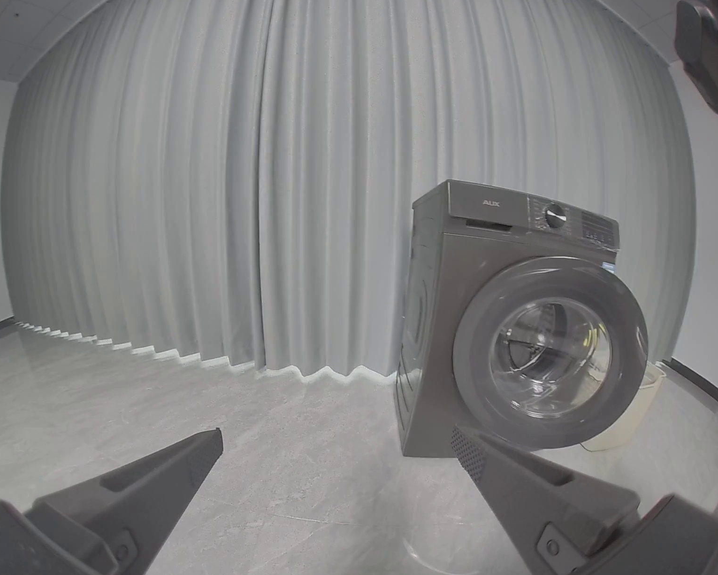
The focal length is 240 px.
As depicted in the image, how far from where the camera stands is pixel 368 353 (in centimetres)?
120.7

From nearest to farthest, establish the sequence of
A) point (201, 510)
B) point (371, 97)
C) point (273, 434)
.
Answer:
1. point (201, 510)
2. point (273, 434)
3. point (371, 97)

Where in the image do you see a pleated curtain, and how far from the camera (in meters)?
[304,186], 0.994 meters

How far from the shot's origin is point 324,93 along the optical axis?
930 mm

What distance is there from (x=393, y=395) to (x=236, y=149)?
134.6cm

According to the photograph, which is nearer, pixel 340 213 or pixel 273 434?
pixel 273 434

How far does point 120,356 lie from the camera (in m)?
1.070

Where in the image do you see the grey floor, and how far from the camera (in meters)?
[256,476], 0.576 meters

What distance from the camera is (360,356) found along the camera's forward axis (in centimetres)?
122.4

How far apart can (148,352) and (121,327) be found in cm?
25.6

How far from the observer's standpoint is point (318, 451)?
718 millimetres

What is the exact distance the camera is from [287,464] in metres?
0.641

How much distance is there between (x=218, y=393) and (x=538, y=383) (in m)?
1.260

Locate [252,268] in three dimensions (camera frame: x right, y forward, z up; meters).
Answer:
(-0.474, 1.033, 0.094)

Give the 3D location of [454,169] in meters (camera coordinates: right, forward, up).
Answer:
(0.435, 1.022, 0.531)

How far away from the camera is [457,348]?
58.3 centimetres

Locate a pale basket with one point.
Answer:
[633, 418]

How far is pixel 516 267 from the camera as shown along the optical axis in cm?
55.8

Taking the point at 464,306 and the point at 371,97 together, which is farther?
the point at 371,97

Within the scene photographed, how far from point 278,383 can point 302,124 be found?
3.924 feet
